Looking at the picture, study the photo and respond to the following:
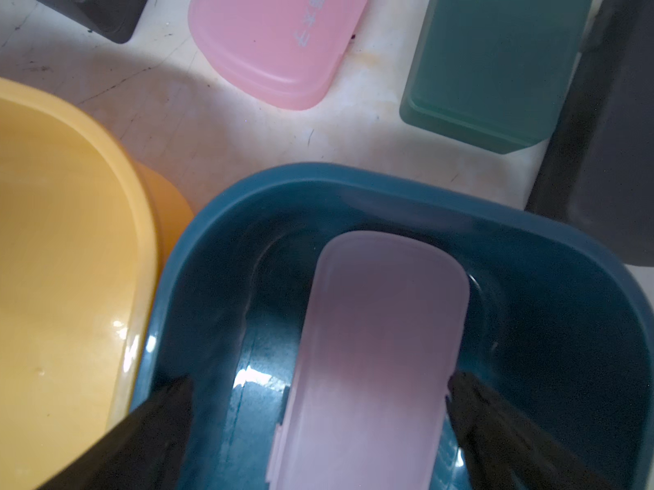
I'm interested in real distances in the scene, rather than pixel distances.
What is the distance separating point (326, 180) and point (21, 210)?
0.572ft

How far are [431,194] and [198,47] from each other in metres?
0.151

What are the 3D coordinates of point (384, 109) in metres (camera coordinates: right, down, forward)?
(0.032, -0.071, 0.156)

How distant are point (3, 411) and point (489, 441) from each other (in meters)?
0.235

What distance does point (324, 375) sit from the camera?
138 mm

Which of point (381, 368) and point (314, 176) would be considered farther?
point (381, 368)

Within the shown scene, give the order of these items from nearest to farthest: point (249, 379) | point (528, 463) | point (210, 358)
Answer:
1. point (528, 463)
2. point (210, 358)
3. point (249, 379)

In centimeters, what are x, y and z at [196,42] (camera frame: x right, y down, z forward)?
(-6.9, -10.0, 14.1)

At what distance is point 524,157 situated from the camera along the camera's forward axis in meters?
0.161

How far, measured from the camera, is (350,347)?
5.45 inches

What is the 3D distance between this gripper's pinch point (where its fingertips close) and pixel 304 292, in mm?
62

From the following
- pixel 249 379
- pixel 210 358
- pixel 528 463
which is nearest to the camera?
pixel 528 463

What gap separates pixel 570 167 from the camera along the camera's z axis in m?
0.145

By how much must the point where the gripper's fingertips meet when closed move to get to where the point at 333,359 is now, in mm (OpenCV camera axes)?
(2, 4, 43)

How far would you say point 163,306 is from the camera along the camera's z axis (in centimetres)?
8.3

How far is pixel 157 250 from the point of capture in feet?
0.285

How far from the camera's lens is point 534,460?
0.067m

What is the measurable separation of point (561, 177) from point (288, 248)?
5.80 inches

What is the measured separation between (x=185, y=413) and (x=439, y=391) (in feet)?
0.380

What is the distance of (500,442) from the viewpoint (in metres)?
0.078

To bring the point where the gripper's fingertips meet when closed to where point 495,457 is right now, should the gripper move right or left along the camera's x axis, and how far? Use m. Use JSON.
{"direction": "right", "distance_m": 0.047}

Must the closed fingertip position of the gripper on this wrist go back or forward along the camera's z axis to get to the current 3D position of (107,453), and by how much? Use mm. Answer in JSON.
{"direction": "back", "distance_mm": 33}

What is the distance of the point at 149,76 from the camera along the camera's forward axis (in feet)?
0.490

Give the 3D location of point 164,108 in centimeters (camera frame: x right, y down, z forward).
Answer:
(-9.1, -7.1, 15.0)

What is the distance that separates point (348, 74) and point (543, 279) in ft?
0.440

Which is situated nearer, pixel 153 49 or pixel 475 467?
pixel 475 467
